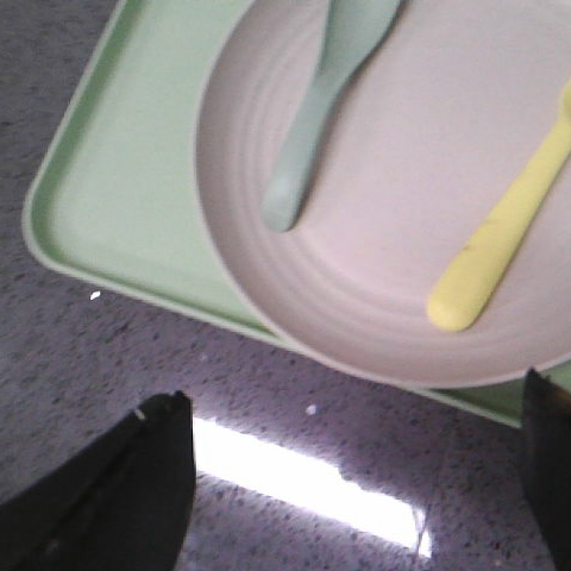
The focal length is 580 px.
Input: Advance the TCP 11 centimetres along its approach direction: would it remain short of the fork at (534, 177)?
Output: Yes
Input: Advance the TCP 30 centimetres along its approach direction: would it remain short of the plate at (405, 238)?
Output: No
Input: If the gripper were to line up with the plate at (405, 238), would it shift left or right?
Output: Right
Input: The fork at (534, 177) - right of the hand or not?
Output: Yes
